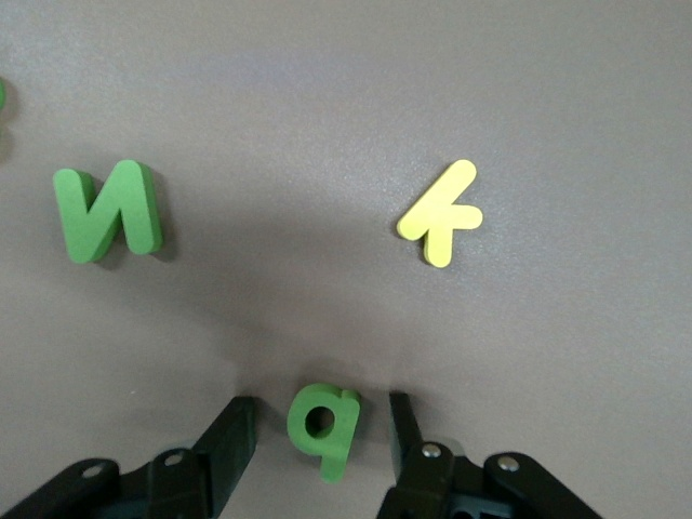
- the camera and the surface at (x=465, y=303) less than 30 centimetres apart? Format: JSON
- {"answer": true}
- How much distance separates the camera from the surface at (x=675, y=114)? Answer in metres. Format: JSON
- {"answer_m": 0.145}
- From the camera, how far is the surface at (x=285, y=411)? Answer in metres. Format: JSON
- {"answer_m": 0.151}
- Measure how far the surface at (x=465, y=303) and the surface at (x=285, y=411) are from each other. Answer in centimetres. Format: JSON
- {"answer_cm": 7.5}
